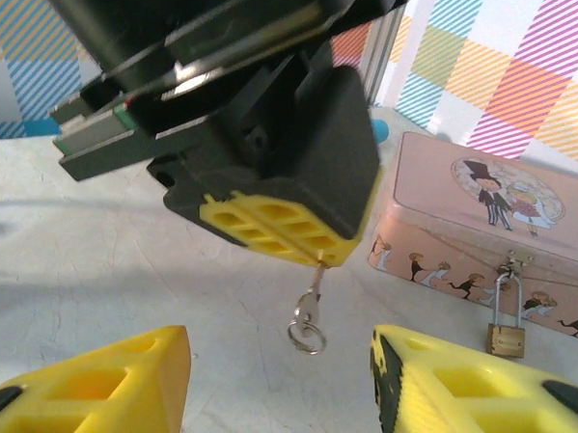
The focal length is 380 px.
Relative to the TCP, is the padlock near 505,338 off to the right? yes
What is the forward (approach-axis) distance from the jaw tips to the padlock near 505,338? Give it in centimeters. 17.7 centimeters
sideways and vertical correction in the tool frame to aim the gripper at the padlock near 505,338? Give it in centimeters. right 20.1 centimeters, down 18.1 centimeters
